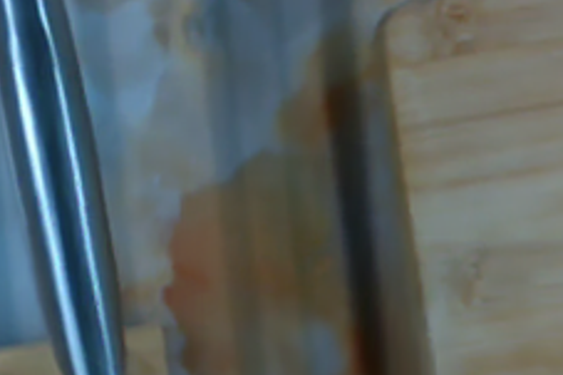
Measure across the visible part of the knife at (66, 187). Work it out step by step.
True size ≈ 2.0 cm
Edge pixels: (20, 196), (101, 182)
Apparent size = √((101 − 20)² + (196 − 182)²) = 82 px
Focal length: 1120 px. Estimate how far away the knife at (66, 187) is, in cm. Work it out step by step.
Distance = focal length × true size / apparent size = 1120 × 2.0 / 82 = 27.3 cm
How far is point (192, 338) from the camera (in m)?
0.373
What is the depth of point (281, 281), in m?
0.372
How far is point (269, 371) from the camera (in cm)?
37.4
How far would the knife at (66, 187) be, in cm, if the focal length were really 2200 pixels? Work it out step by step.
Distance = focal length × true size / apparent size = 2200 × 2.0 / 82 = 53.7 cm
